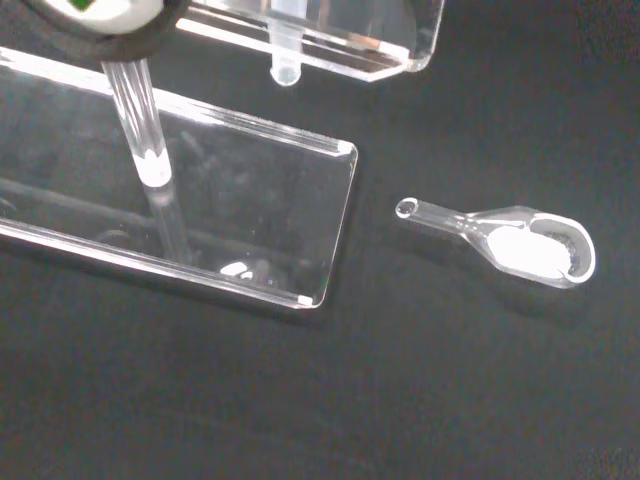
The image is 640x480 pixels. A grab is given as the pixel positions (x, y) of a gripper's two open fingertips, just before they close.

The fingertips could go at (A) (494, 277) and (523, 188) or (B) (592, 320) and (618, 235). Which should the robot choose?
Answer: A

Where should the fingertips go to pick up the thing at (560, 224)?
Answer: [[491, 259], [509, 196]]

